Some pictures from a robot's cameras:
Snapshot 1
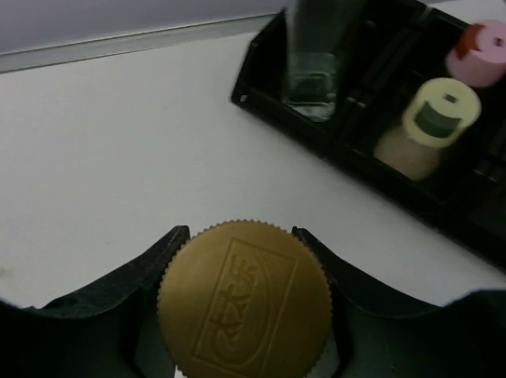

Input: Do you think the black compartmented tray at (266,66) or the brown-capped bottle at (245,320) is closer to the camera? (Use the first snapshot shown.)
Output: I'd say the brown-capped bottle.
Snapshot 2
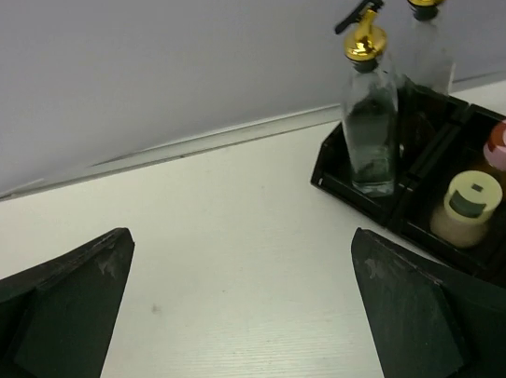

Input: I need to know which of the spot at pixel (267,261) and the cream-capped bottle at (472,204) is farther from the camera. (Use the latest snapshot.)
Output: That would be the spot at pixel (267,261).
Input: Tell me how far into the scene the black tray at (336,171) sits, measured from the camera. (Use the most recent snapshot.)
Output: Close to 52.4 cm.
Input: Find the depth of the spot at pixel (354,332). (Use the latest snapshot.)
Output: Estimated at 44.9 cm.
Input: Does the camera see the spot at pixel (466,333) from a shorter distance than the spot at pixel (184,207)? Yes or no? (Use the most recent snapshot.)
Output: yes
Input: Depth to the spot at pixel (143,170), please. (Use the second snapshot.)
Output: Approximately 66.3 cm.
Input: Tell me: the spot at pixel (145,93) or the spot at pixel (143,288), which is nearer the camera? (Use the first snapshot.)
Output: That would be the spot at pixel (143,288).
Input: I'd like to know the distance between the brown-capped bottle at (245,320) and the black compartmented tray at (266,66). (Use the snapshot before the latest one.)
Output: 35.8 cm or so.
